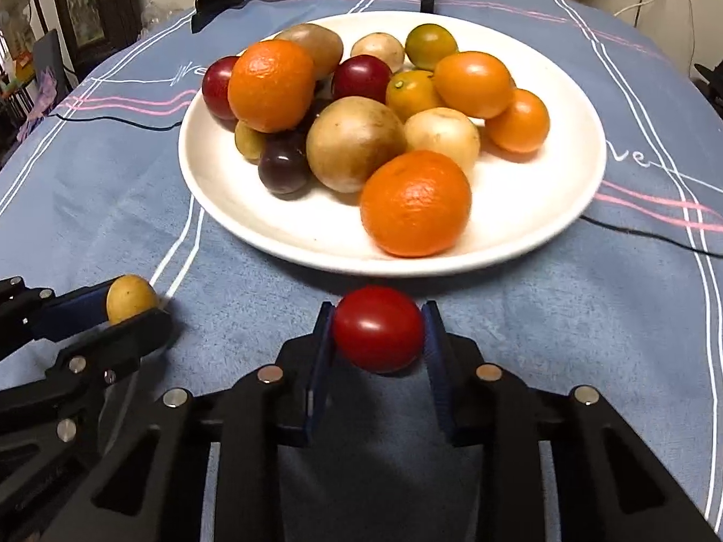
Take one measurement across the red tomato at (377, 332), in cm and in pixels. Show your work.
Actual size: about 3.0 cm
Opposite edges: (372, 373), (384, 286)
Size in pixels = sqrt((384 - 372)^2 + (373 - 286)^2) = 88 px
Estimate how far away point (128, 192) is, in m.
0.173
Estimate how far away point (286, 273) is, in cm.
13.9
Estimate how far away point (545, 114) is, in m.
0.154
